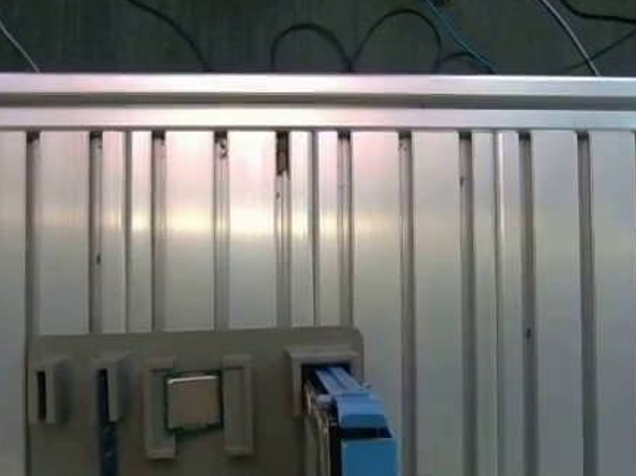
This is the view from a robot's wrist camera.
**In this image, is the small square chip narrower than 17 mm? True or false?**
false

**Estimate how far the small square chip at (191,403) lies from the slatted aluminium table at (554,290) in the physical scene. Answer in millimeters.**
about 244 mm

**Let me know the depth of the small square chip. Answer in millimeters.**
about 350 mm

